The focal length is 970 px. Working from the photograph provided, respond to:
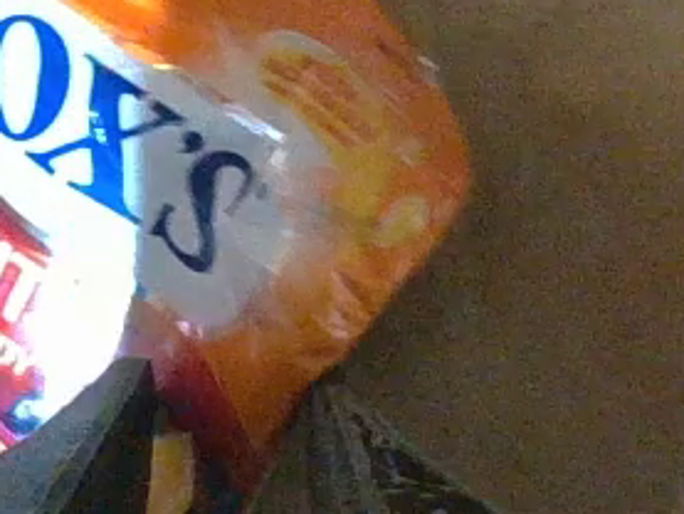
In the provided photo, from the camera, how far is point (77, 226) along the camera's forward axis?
0.12 metres

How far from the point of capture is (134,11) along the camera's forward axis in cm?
11.6

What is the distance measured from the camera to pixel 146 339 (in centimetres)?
12.4

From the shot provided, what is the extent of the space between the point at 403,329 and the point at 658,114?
0.05 meters

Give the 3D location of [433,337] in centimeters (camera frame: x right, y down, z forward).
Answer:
(1.4, 1.3, 15.7)

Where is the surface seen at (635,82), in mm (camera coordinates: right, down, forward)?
(40, -24, 136)

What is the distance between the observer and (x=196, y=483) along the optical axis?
0.433 ft

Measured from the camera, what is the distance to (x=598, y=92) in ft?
0.45

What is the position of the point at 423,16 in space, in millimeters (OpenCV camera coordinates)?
(12, -37, 151)

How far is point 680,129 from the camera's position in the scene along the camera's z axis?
13.4 cm

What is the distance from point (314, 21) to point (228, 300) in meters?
0.04

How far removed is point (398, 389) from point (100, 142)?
2.67 inches

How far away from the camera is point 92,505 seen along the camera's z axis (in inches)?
3.66

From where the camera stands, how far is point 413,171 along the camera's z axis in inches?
4.93

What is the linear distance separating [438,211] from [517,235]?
0.080ft

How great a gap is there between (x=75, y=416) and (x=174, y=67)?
4.3cm

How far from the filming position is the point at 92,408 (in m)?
0.12
